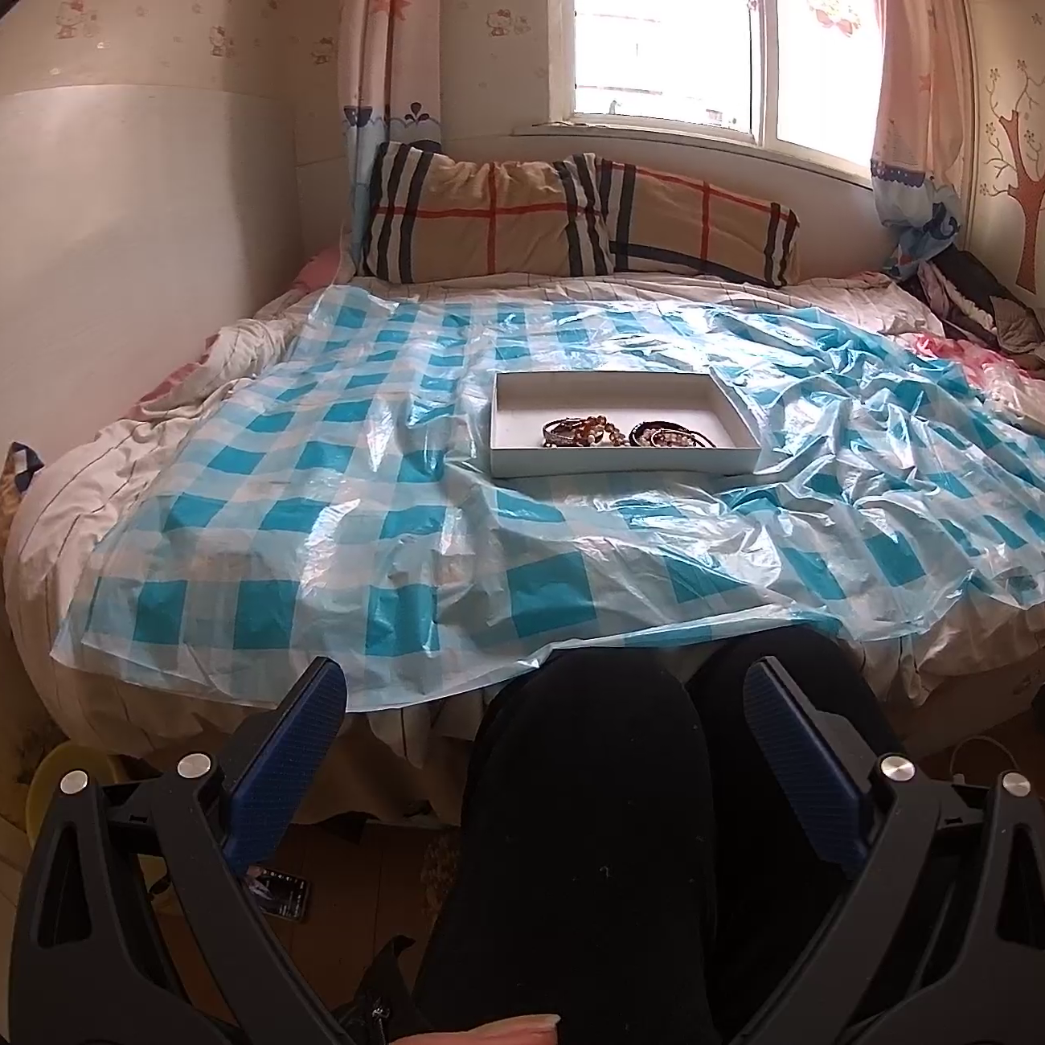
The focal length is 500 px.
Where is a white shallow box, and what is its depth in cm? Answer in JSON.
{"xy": [529, 400], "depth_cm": 62.7}
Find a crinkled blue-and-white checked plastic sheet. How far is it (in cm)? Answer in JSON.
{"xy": [333, 513], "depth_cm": 42.8}
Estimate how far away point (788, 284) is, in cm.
120.6
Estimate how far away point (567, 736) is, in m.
0.256
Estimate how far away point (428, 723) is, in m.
0.333
